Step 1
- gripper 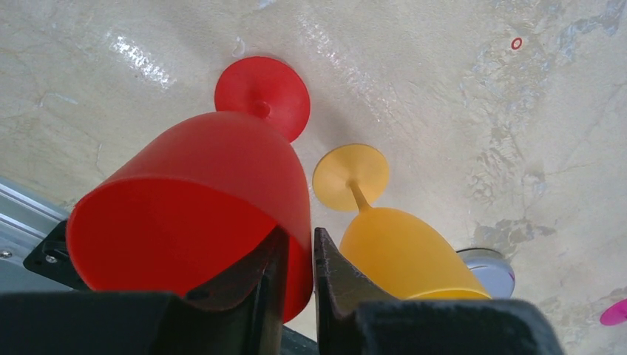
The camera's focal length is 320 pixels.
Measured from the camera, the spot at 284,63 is 9.5 inches away.
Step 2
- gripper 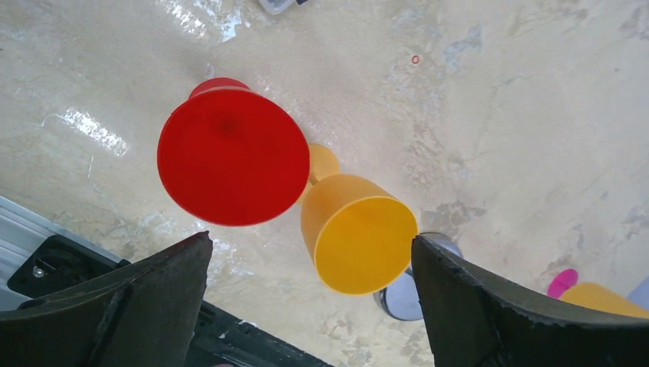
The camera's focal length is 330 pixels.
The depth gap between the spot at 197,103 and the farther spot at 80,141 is 4.9 inches.
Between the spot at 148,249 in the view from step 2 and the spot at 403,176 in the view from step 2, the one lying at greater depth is the spot at 403,176 in the view from step 2.
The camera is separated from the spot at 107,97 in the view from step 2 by 11.5 inches.
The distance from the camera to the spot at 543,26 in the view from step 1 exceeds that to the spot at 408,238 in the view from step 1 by 3.0 inches.
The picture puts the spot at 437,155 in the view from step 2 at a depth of 17.0 inches.
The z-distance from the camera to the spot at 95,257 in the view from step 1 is 4.4 inches.
